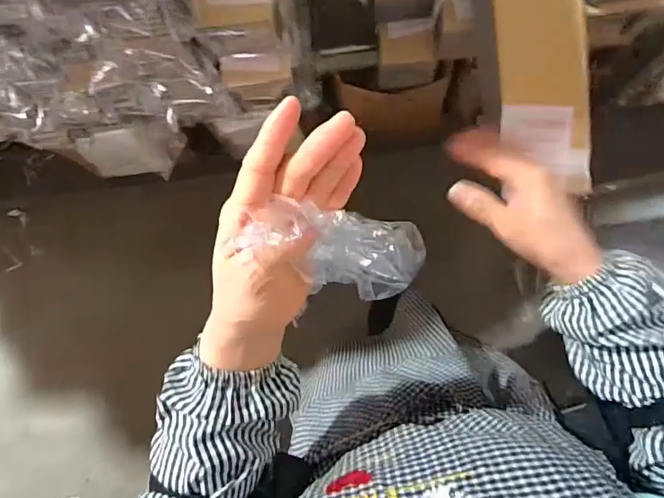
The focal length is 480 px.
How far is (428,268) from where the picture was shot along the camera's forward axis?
1455 mm

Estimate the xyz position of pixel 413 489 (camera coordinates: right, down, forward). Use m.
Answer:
(0.056, 0.167, 0.335)

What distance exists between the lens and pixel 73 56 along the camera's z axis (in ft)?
1.940

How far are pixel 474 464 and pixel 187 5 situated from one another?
1.680ft

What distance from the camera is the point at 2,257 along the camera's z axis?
5.317 ft

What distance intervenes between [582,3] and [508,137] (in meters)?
0.156

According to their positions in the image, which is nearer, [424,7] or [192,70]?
[192,70]

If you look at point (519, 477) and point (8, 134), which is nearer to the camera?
point (519, 477)

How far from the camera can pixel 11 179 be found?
1578mm

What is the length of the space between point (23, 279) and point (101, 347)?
13.76 inches

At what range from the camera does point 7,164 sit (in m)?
1.561

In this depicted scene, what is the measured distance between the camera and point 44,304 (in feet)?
5.391

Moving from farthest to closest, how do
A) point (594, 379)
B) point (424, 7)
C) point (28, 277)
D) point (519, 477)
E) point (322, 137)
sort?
point (28, 277) > point (424, 7) > point (594, 379) > point (519, 477) > point (322, 137)

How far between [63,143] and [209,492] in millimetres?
716

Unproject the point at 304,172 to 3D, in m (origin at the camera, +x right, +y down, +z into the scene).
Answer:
(-0.016, -0.046, 0.287)

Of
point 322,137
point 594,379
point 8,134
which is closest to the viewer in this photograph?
point 322,137

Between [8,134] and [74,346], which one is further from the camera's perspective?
[74,346]

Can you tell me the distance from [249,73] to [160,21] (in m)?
0.144

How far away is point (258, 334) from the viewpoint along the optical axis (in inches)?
13.78

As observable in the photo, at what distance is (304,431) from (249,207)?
405 millimetres

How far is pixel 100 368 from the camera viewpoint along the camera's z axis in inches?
65.60

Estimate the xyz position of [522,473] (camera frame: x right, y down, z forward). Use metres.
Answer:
(0.126, 0.148, 0.319)

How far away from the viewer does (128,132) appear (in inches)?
53.83
